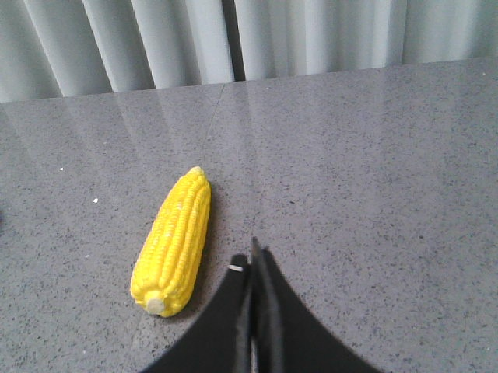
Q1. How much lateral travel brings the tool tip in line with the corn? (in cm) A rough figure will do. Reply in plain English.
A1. 6 cm left to line up with the corn.

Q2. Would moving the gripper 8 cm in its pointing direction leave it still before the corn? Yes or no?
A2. Yes

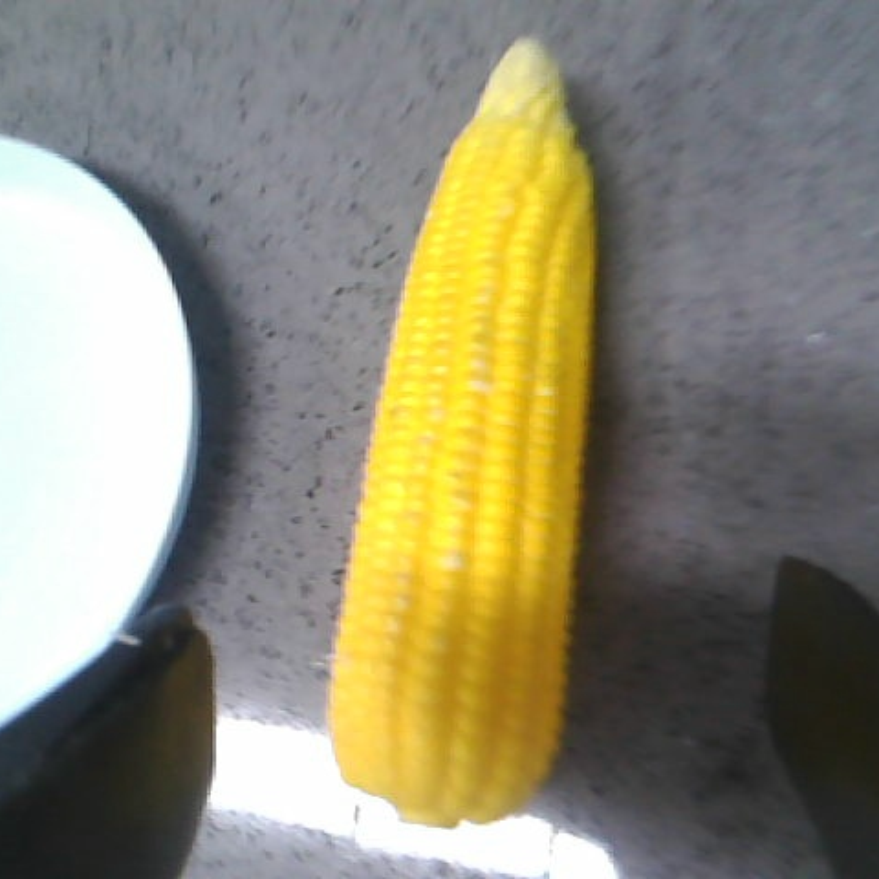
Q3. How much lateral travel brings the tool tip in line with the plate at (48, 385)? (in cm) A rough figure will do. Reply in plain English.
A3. 13 cm left to line up with the plate.

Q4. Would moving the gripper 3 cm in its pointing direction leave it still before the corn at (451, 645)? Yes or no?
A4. Yes

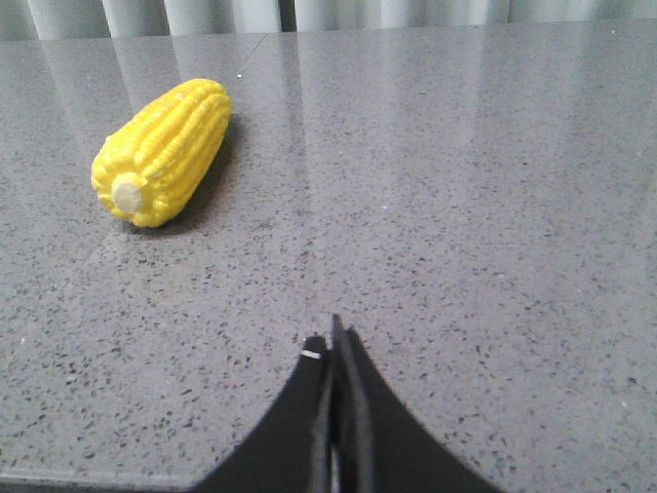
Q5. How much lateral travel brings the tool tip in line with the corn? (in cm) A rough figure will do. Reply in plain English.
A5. 9 cm left to line up with the corn.

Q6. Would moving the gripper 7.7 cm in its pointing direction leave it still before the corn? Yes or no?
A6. Yes

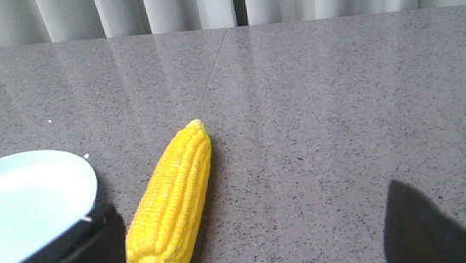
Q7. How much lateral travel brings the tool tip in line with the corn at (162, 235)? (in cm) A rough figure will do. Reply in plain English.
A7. 6 cm left to line up with the corn.

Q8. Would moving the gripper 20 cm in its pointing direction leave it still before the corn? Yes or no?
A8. No

